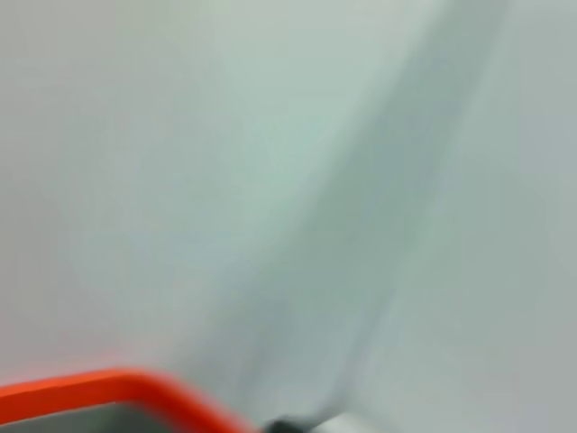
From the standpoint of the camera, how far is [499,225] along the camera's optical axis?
84.2 cm

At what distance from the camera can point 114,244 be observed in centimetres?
36.4

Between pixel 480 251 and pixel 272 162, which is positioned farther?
pixel 480 251

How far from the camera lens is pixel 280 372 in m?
0.641

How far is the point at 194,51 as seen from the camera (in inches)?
13.71

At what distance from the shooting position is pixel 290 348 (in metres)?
0.638

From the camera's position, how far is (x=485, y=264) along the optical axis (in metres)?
0.853

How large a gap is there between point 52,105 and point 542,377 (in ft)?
2.551

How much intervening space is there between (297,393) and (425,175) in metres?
0.340

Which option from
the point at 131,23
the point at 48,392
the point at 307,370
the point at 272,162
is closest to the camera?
the point at 131,23

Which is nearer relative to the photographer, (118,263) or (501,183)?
(118,263)

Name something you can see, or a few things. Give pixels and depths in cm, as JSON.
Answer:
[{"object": "orange clip", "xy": [90, 388], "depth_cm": 39.0}]

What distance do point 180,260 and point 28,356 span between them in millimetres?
123

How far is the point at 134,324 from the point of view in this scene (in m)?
0.412

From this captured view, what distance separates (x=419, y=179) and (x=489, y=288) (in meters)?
0.230

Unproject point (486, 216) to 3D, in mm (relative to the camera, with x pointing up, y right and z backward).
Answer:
(5, 313, -852)

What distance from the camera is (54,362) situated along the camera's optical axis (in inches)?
14.48

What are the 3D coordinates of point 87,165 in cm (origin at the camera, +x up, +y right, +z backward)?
(3.2, -11.5, -32.3)
